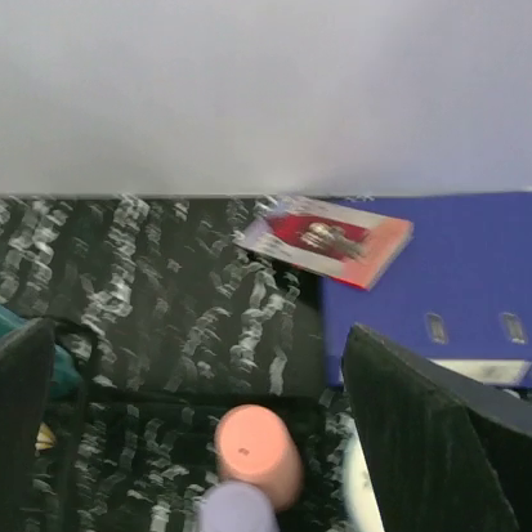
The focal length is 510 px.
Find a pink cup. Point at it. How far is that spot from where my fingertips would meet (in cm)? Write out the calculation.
Where the fingertips would meet: pixel (193, 334), depth ≈ 14.9 cm
Pink cup: pixel (255, 448), depth ≈ 43.6 cm
Forward = object depth - fingertip depth = 43.6 - 14.9 = 28.7 cm
Right of the fingertips ≈ 5.0 cm
Down from the fingertips ≈ 13.7 cm
Total distance = √(forward² + right² + down²) = √(28.7² + 5.0² + 13.7²) = 32.2 cm
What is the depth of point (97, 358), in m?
0.674
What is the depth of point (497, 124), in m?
0.617
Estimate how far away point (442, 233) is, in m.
0.661
